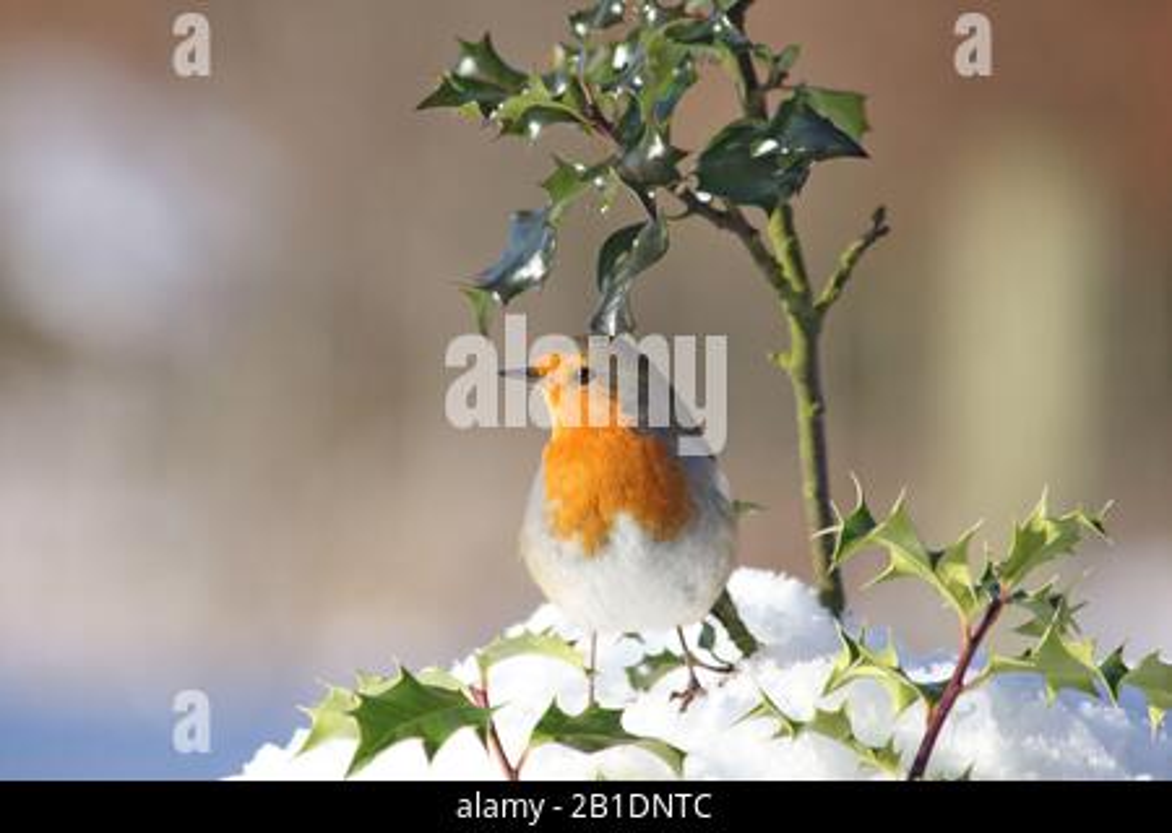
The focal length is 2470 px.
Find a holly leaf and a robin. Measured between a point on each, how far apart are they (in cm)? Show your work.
Holly leaf: at (829, 730), depth ≈ 73.9 cm
Robin: at (623, 501), depth ≈ 83.4 cm
Gap across the image ≈ 8.9 cm
Depth gap = 83.4 - 73.9 = 9.5 cm
Distance = √(gap across the image² + depth gap²) = √(8.9² + 9.5²) = 13.0 cm
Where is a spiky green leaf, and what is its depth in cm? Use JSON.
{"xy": [597, 732], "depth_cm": 72.6}
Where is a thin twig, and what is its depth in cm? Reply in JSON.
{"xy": [954, 688], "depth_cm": 72.3}
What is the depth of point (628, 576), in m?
0.825
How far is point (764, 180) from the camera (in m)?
0.757
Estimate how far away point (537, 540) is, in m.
0.848
